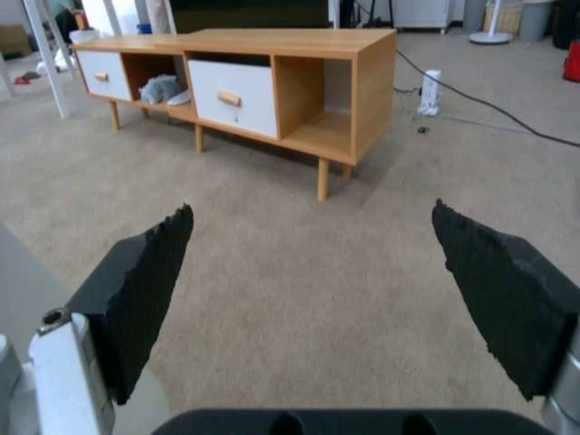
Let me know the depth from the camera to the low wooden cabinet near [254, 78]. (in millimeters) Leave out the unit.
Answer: 1028
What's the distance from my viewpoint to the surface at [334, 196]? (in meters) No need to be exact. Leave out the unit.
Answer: 1.08
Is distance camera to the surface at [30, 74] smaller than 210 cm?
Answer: No.
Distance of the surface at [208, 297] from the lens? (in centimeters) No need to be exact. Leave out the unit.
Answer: 78
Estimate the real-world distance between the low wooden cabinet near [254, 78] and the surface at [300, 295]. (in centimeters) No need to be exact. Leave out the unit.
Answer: 60
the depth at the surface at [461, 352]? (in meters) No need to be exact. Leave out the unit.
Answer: 0.61
